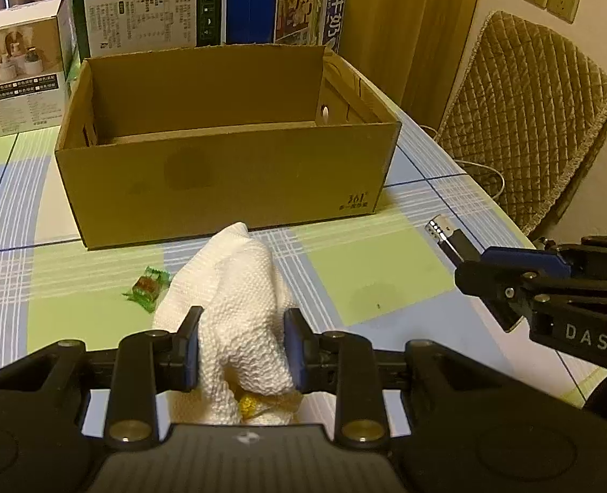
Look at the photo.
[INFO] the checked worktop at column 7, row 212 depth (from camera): 15 in
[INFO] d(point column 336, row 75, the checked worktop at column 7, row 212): 18 in
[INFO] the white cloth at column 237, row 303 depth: 5 in
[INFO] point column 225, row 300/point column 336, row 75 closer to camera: point column 225, row 300
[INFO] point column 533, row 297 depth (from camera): 6 in
